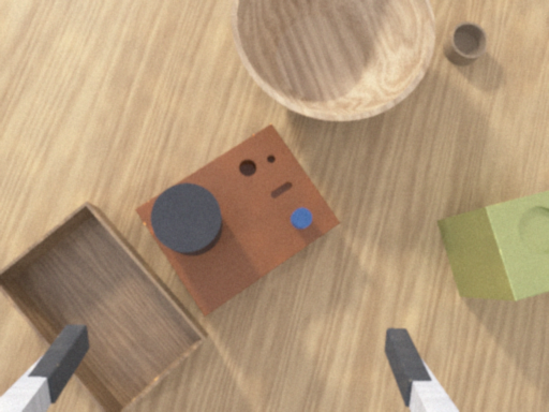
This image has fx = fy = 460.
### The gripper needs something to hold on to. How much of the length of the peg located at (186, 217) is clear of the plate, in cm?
around 5 centimeters

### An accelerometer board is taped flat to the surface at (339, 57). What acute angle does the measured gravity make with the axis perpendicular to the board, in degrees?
around 0 degrees

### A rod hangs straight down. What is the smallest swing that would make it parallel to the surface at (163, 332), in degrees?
around 90 degrees

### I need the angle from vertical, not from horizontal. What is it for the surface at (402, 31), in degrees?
around 30 degrees

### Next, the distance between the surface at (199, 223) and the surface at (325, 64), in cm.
around 18 centimeters

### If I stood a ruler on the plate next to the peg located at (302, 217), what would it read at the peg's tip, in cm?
around 1 centimeter

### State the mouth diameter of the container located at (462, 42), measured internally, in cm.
around 3 centimeters

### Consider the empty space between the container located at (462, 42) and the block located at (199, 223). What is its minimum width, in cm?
around 17 centimeters

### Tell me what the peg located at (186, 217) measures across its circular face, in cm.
around 4 centimeters

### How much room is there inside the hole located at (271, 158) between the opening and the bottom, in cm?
around 1 centimeter

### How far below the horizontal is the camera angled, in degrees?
around 80 degrees

